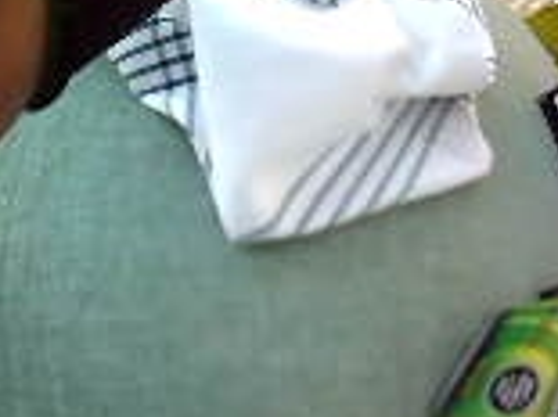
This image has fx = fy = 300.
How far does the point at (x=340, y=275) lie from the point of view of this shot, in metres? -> The camera is 0.134 metres from the point at (x=340, y=275).
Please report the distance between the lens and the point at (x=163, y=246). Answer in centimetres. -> The point at (x=163, y=246) sits about 13.0 centimetres away.
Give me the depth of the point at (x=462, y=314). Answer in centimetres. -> 13.4 centimetres or so.
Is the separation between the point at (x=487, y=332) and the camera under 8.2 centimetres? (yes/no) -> No
